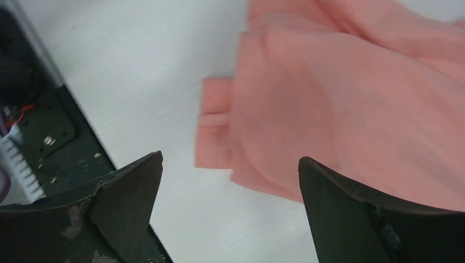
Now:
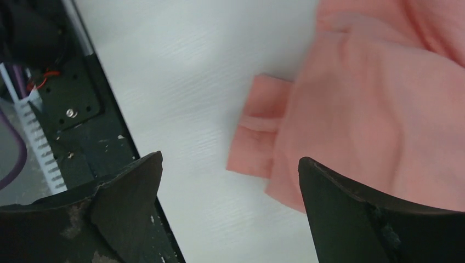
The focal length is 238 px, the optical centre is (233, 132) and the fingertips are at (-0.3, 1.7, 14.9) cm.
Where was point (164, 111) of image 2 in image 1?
[133, 124]
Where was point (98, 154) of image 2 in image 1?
[79, 175]
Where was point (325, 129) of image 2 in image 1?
[269, 114]
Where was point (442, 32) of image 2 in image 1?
[348, 16]
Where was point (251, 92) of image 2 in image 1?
[203, 94]
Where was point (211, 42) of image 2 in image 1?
[164, 57]
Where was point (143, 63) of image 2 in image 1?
[109, 85]
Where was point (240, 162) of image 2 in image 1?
[206, 158]
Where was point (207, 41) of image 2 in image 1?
[160, 57]
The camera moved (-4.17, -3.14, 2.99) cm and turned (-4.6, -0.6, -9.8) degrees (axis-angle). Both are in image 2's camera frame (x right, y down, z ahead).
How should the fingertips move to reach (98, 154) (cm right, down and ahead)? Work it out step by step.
Match in image 1: (79, 175)
Lens distortion: small
Without the rotation = (79, 175) rotated by (4.6, 0.6, 9.8) degrees = (80, 129)
Parallax in y = 129 - 154 = -25 px
Pixels from centre = 129 - 132 = -3 px
Depth = (focal length * move down - pixels from centre * move ahead) / parallax = (238 * (-3.14) - (-3) * 2.99) / (-25) = (-747.32 - (-8.97)) / (-25) = -738.35 / (-25) = 29.5 cm
Right of the camera ≈ -17.0 cm
Down from the camera ≈ 2.8 cm
Offset = (right, down, depth) - fingertips = (-17.0, 2.8, 29.5) - (-0.3, 1.7, 14.9) = (-16.7, 1.1, 14.6) cm
Is that point where the fingertips would close? no
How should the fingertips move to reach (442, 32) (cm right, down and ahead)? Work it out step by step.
Match in image 1: (348, 16)
Lens distortion: small
Without the rotation = (348, 16) rotated by (4.6, 0.6, 9.8) degrees = (376, 14)
Parallax in x = 376 - 442 = -66 px
Pixels from centre = 376 - 233 = 143 px
Depth = (focal length * move right - pixels from centre * move ahead) / parallax = (238 * (-4.17) - 143 * 2.99) / (-66) = (-992.46 - 427.57) / (-66) = -1420.03 / (-66) = 21.5 cm
Right of the camera ≈ 19.1 cm
Down from the camera ≈ -9.1 cm
Offset = (right, down, depth) - fingertips = (19.1, -9.1, 21.5) - (-0.3, 1.7, 14.9) = (19.4, -10.8, 6.6) cm
Is that point where the fingertips would close? no
